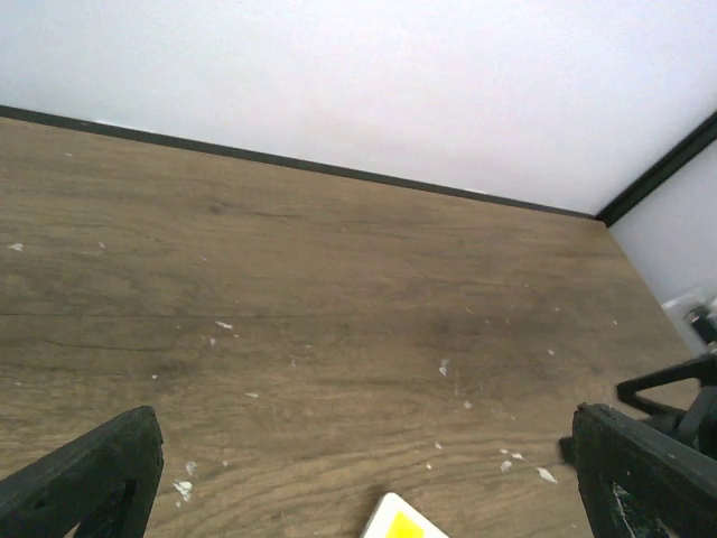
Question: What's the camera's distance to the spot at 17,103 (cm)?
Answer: 47.4 cm

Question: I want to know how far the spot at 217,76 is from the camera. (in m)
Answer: 0.497 m

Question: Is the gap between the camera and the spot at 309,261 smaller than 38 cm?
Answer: no

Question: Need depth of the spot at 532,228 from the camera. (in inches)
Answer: 28.8 in

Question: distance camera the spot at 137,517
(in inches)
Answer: 3.3 in

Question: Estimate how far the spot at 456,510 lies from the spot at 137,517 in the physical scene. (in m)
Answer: 0.365 m

